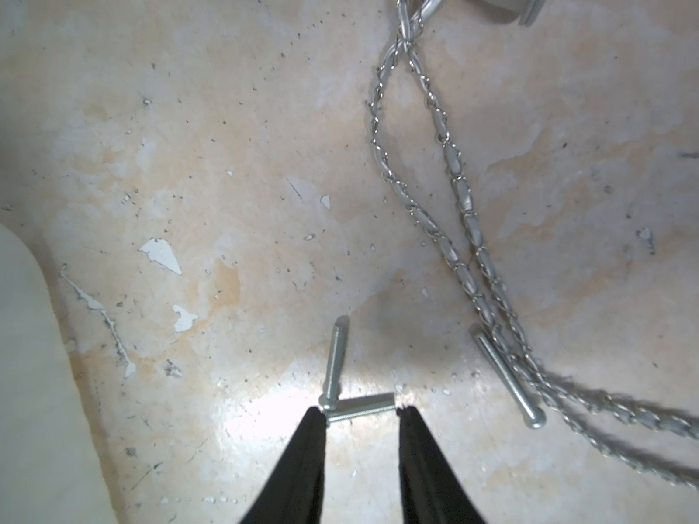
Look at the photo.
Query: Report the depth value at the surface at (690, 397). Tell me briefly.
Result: Its depth is about 12.3 cm.
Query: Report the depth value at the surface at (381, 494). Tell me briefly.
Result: Its depth is about 13.2 cm.
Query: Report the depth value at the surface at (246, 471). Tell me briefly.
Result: Its depth is about 13.5 cm.
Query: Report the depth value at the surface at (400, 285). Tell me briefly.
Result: Its depth is about 12.6 cm.
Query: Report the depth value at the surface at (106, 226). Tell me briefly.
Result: Its depth is about 13.0 cm.
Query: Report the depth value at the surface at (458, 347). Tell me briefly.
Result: Its depth is about 12.6 cm.
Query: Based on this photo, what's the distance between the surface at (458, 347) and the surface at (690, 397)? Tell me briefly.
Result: My estimate is 9.5 cm.
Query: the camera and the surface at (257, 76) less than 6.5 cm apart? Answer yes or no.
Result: no
